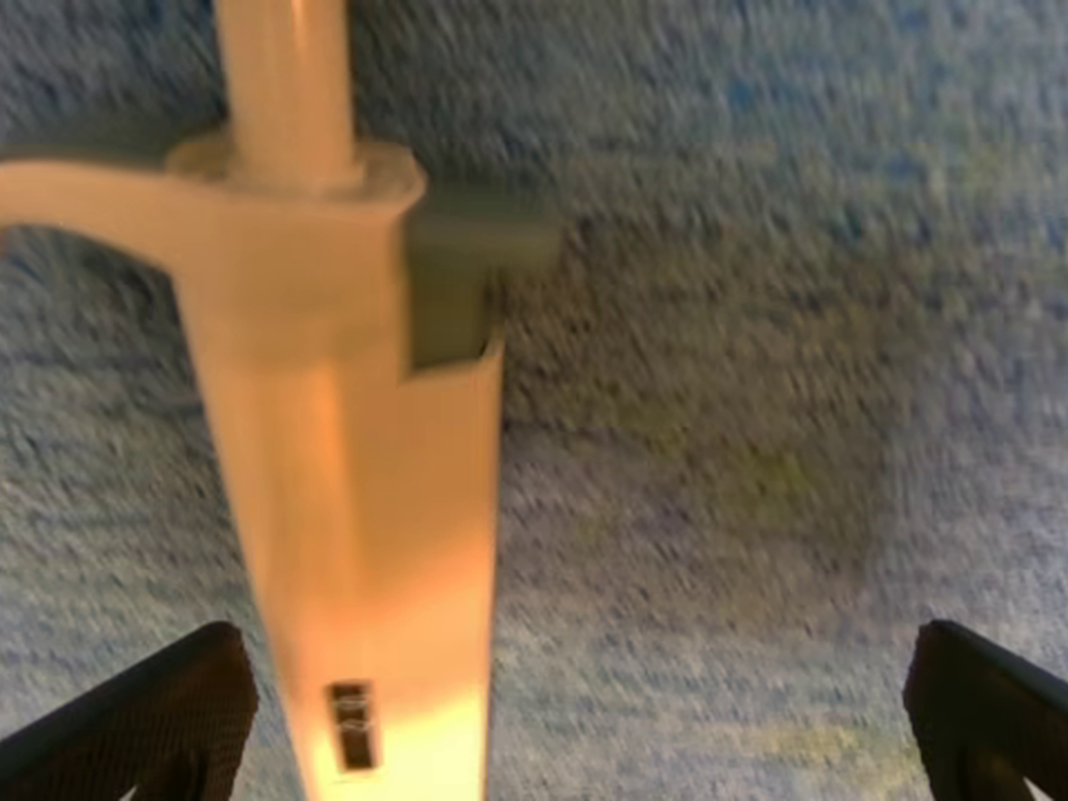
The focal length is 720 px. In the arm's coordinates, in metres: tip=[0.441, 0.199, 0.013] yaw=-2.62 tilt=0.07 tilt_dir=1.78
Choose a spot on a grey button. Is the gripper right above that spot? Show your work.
Grey button: pixel (470, 281)
Where the gripper would land: (571, 574)
Offset right in the picture ≈ -0.010 m
Offset up in the picture ≈ 0.052 m
Picture right, in the arm's axes = (cos(yaw), sin(yaw)) = (cos(-2.62), sin(-2.62)) = (-0.867, -0.498)
Picture up, in the arm's axes = (-sin(yaw), cos(yaw)) = (0.498, -0.867)
Move = offset right × picture right + offset up × picture up = -0.010 × (-0.867, -0.498) + 0.052 × (0.498, -0.867) = (0.035, -0.040) m
Goal = tip + move = (0.441, 0.199) + (0.035, -0.040) = (0.476, 0.159) m
Distance to move = √(0.035² + (-0.040)²) = 0.053 m
Lined up (within 0.02 m)? 0.053 ≥ 0.02, so no
